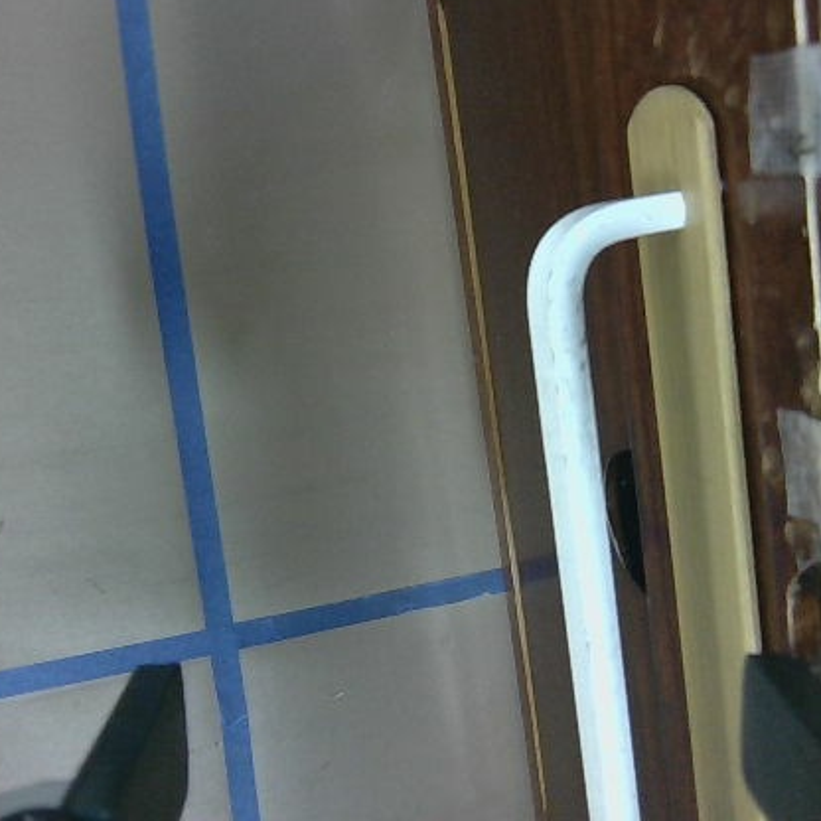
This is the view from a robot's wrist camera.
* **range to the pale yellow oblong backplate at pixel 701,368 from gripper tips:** 8.0cm
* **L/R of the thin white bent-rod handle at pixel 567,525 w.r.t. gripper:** right
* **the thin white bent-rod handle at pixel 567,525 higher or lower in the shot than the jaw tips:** higher
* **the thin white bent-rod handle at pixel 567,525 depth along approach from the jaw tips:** 3.1cm
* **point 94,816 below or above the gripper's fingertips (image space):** below
